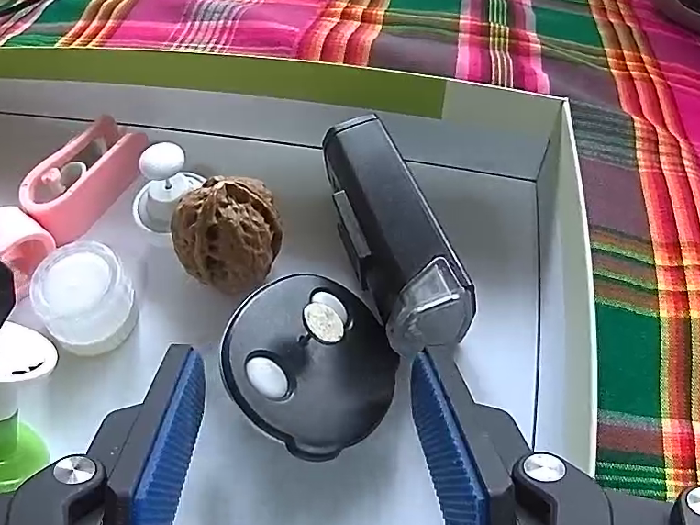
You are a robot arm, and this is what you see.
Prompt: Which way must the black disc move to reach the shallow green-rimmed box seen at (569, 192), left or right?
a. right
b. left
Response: a. right

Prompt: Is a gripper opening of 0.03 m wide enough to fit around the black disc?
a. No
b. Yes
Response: a. No

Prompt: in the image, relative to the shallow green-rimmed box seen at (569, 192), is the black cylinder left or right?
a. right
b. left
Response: b. left

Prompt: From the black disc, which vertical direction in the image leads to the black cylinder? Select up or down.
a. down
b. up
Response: b. up

